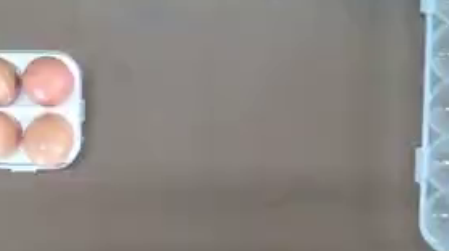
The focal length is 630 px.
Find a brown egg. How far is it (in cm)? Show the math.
Pixel: (49, 81)
Edge pixels: (30, 63), (66, 99)
Span in the image = √((66 - 30)² + (99 - 63)²) = 51 px
True span ≈ 4.2 cm
Distance = focal length · true span / span in the image = 630 · 4.2 / 51 = 51.9 cm
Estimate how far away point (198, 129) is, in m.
0.568
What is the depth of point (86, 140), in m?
0.575
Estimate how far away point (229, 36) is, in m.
0.556
